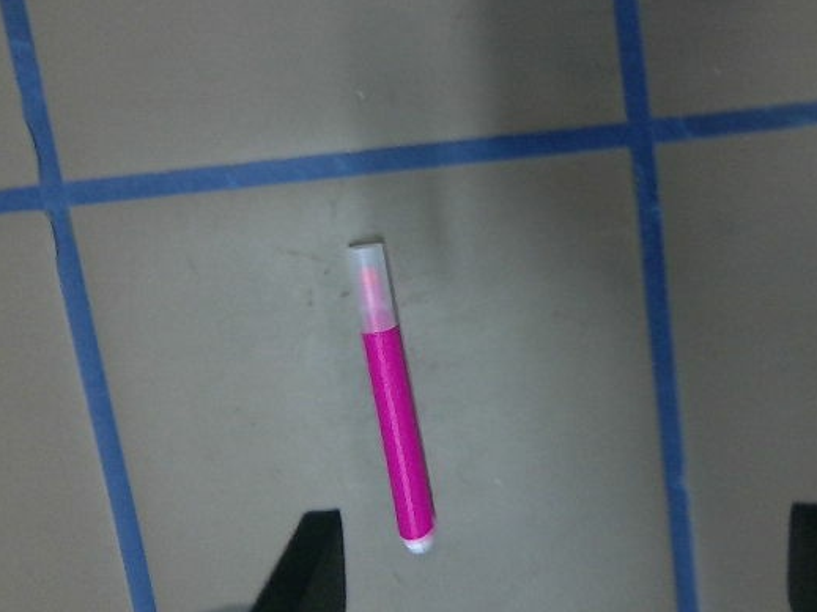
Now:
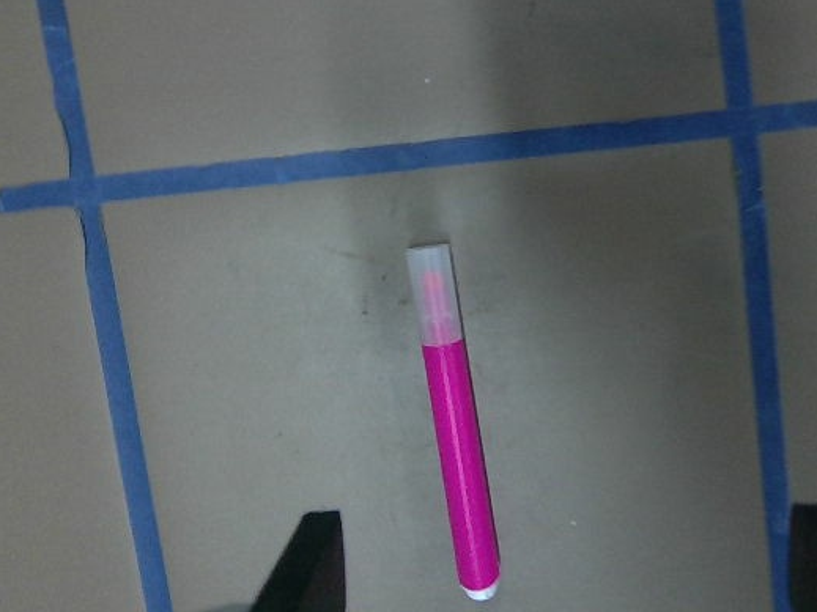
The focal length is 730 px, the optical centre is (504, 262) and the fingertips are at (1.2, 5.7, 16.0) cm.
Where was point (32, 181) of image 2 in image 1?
[6, 187]
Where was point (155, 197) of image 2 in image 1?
[118, 201]
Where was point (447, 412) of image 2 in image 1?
[385, 390]
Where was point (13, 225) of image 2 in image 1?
out of view
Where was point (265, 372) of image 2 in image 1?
[222, 354]
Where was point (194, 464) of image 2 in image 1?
[161, 434]
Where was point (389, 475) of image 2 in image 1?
[336, 444]
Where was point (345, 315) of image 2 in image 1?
[293, 306]
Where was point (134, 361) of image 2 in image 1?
[104, 348]
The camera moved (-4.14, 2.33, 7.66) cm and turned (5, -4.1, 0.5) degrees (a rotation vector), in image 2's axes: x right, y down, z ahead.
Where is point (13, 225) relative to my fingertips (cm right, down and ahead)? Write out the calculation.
Same point in image 1: out of view, so can't triangulate
Estimated depth ~ 26.2 cm
Right of the camera = (x - centre x) * depth / focal length = (13 - 504) * 26.2 / 730 = -17.6 cm
Down from the camera = (y - centre y) * depth / focal length = (225 - 262) * 26.2 / 730 = -1.3 cm
From the fingertips = (right, down, depth) - fingertips = (-17.6, -1.3, 26.2) - (1.2, 5.7, 16.0) = (-18.8, -7.0, 10.2) cm
Between the fingers? no
